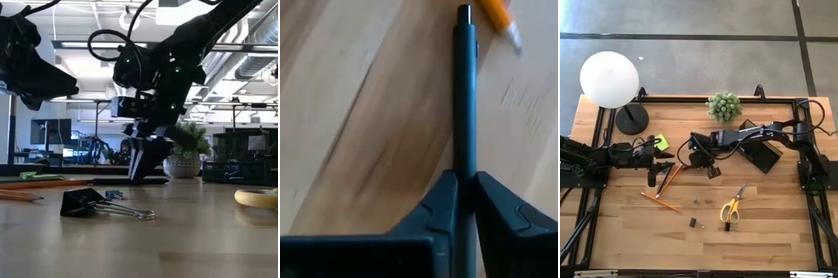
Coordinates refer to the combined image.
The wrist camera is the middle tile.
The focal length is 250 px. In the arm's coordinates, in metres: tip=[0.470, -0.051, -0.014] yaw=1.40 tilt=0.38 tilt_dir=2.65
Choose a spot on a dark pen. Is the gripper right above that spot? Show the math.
Dark pen: at (465, 92)
Where the gripper would land: (466, 181)
Gap right in the image ≈ -0.005 m
Gap up in the image ≈ 0.036 m
Image right, in the arm's axes = (cos(yaw), sin(yaw)) = (cos(1.40), sin(1.40)) = (0.170, 0.985)
Image up, in the arm's axes = (-sin(yaw), cos(yaw)) = (-0.985, 0.170)
Move = gap right × image right + gap up × image up = -0.005 × (0.170, 0.985) + 0.036 × (-0.985, 0.170) = (-0.036, 0.001) m
New position = tip + move = (0.470, -0.051) + (-0.036, 0.001) = (0.434, -0.050) m
Length of the move = √((-0.036)² + 0.001²) = 0.036 m
Lined up (within 0.02 m)? 0.036 ≥ 0.02, so no
